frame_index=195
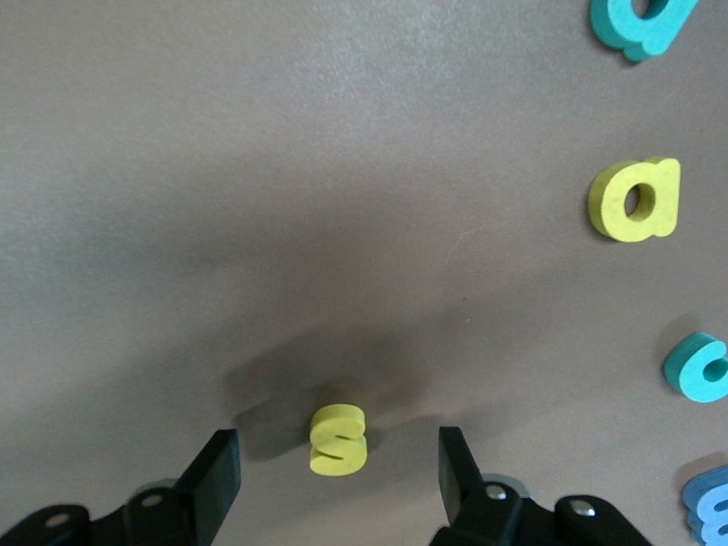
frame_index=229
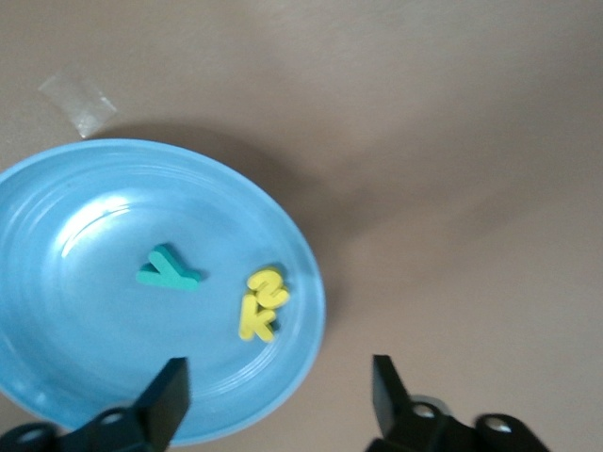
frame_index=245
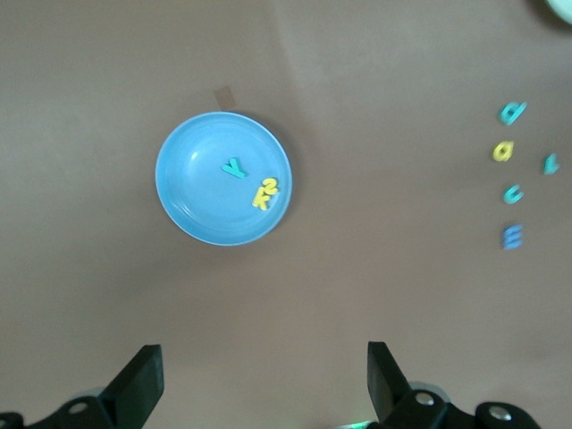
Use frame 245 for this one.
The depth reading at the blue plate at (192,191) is 52.9 cm.
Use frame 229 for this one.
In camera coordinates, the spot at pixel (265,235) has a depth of 20.8 cm.
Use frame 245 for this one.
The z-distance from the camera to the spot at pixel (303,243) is 56.2 cm.
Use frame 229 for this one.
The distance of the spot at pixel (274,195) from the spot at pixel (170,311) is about 9.8 cm.
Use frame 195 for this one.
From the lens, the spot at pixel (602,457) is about 17.2 cm away.
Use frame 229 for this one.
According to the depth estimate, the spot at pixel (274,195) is 21.0 cm from the camera.
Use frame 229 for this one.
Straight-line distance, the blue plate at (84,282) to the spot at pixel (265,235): 11.1 cm.
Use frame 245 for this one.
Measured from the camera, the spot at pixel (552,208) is 55.0 cm away.
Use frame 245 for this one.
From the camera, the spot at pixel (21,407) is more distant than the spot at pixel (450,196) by 11.2 cm.
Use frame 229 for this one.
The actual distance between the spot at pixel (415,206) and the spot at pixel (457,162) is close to 3.5 cm.
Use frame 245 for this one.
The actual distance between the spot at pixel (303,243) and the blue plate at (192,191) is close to 19.2 cm.
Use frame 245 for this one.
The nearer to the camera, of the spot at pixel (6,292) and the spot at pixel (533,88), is the spot at pixel (533,88).
